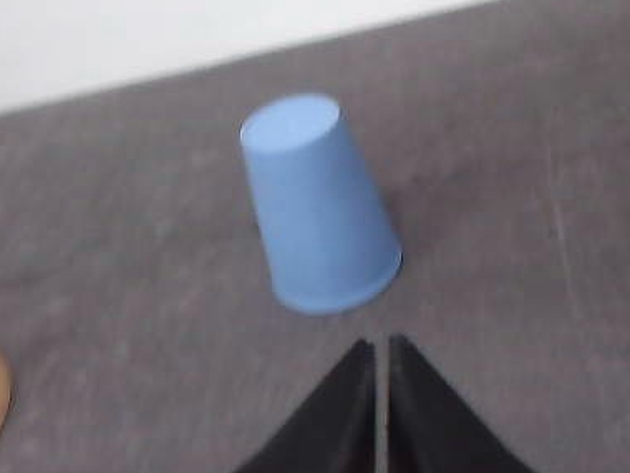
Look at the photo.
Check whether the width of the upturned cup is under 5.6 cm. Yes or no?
No
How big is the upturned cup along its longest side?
12.6 cm
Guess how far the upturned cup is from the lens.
40.2 cm
